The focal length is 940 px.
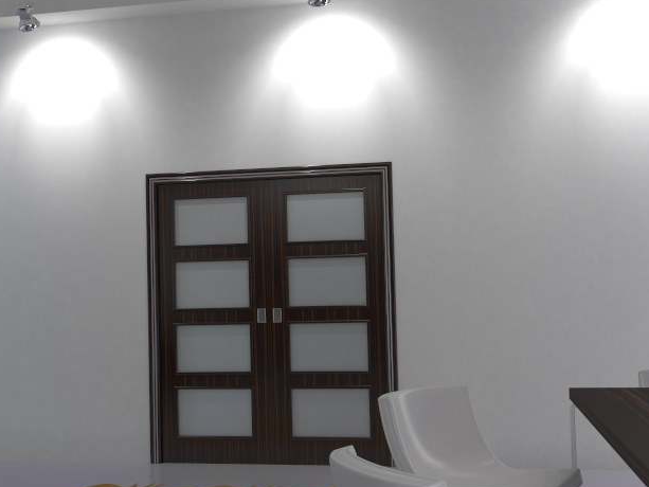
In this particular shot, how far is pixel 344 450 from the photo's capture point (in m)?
2.34

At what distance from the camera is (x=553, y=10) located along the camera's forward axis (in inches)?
249

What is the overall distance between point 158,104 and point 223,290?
1424 mm

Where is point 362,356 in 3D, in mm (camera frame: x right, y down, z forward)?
(258, 771, 6441)

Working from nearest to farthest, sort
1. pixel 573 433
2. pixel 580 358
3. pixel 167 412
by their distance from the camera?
pixel 573 433
pixel 580 358
pixel 167 412

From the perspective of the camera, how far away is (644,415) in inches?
118

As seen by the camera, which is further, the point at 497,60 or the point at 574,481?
the point at 497,60

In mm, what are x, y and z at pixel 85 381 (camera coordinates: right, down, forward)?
(-1728, 998, 6697)

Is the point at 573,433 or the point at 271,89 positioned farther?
the point at 271,89

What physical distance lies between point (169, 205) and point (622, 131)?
311cm

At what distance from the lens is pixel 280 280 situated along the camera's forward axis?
21.4 feet

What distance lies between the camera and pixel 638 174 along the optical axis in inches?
244

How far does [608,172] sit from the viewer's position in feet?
20.4

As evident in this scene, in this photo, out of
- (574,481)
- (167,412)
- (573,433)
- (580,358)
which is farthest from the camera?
(167,412)

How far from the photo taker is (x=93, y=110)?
22.2 ft

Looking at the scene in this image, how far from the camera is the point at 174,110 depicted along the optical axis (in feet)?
21.9

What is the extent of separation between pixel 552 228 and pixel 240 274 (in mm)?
2133

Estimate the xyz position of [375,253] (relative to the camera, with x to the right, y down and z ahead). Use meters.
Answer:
(0.34, 0.07, 6.44)

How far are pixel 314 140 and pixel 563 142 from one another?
5.44 ft

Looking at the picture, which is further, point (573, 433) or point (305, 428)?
point (305, 428)

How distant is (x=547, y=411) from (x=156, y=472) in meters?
2.62

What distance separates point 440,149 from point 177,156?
1857 mm

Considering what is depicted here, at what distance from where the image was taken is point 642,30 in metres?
6.22
